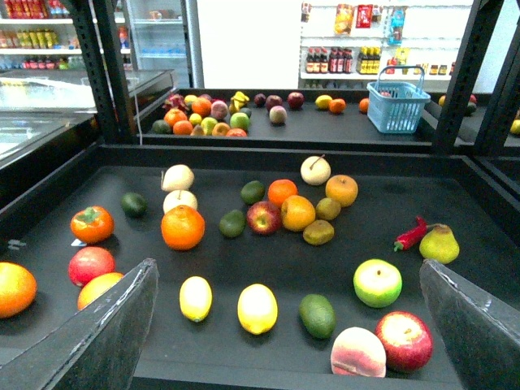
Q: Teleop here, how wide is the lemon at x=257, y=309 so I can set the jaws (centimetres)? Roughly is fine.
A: 7
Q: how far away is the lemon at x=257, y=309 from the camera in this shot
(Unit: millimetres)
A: 526
